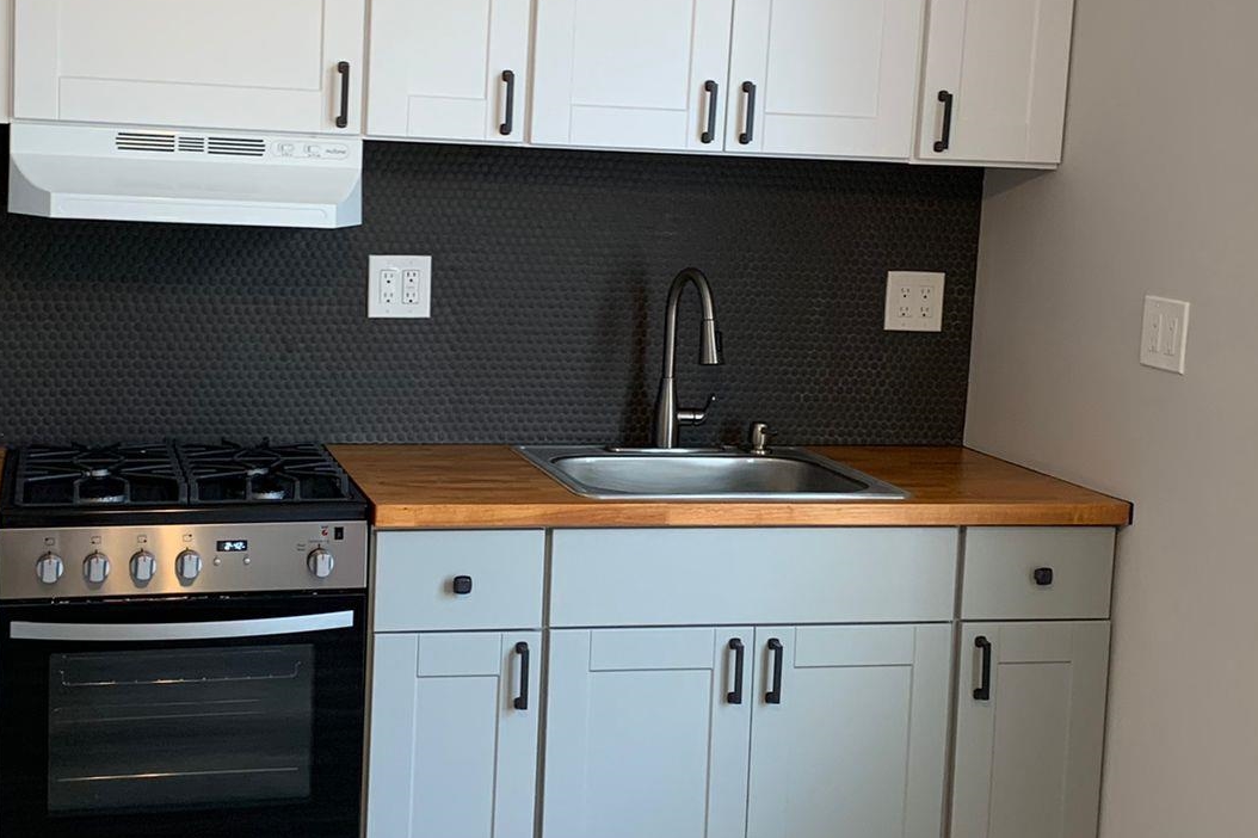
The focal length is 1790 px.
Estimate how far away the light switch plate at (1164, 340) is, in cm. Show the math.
Edge pixels: (1167, 298), (1161, 371)
Real size ≈ 13.3 cm
Apparent size = √((1167 - 1161)² + (371 - 298)²) = 73 px
Distance = focal length × real size / apparent size = 1790 × 13.3 / 73 = 326.1 cm
